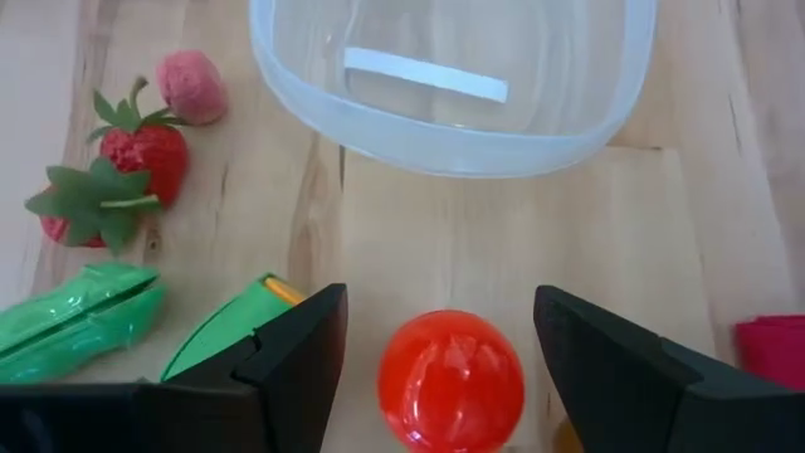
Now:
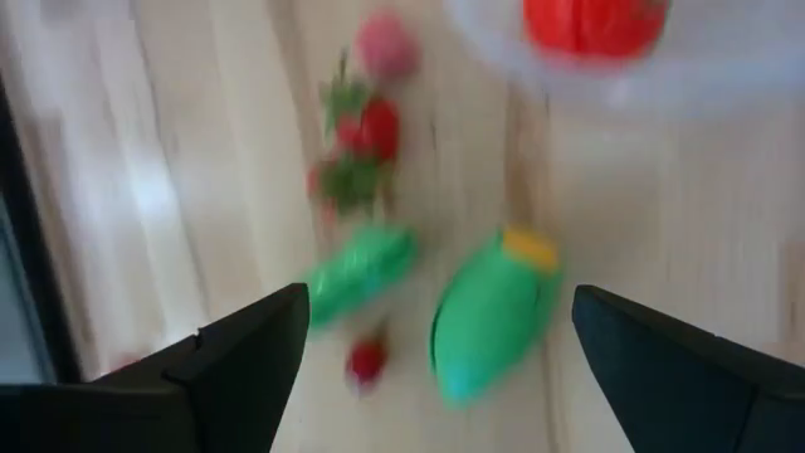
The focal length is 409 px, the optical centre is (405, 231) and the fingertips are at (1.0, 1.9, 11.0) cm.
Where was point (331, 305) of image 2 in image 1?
[9, 357]
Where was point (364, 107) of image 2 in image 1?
[140, 126]
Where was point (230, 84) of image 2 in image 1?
out of view
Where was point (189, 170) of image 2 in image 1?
out of view
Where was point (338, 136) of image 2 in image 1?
[100, 150]
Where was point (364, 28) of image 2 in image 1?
[168, 55]
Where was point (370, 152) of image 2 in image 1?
[136, 178]
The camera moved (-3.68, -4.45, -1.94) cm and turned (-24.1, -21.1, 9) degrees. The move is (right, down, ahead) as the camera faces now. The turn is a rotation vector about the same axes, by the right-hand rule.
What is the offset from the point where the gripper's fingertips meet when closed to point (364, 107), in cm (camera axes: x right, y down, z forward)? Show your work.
Match in image 1: (140, 126)
Lens distortion: small
Without the rotation = (140, 126) rotated by (24.1, 21.1, -9) degrees = (266, -18)
Shift in y = -18 − 107 = -125 px
Pixels from centre = -18 − 231 = -249 px
Depth = (focal length × move down − pixels from centre × move ahead) / shift = (409 × (-4.45) − (-249) × (-1.94)) / (-125) = (-1820.05 − 483.06) / (-125) = -2303.11 / (-125) = 18.4 cm
Right of the camera = (x − centre x) × depth / focal length = (364 − 405) × 18.4 / 409 = -1.8 cm
Down from the camera = (y − centre y) × depth / focal length = (107 − 231) × 18.4 / 409 = -5.6 cm
From the fingertips = (right, down, depth) − fingertips = (-1.8, -5.6, 18.4) − (1.0, 1.9, 11.0) = (-2.8, -7.5, 7.4) cm
Is that point where the fingertips would close? no
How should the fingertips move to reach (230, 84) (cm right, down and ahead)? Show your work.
Match in image 1: out of view, so can't triangulate
Estimated depth ≈ 22.9 cm
Right of the camera = (x − centre x) × depth / focal length = (230 − 405) × 22.9 / 409 = -9.8 cm
Down from the camera = (y − centre y) × depth / focal length = (84 − 231) × 22.9 / 409 = -8.2 cm
From the fingertips = (right, down, depth) − fingertips = (-9.8, -8.2, 22.9) − (1.0, 1.9, 11.0) = (-10.8, -10.1, 11.9) cm
Is that point where the fingertips would close? no
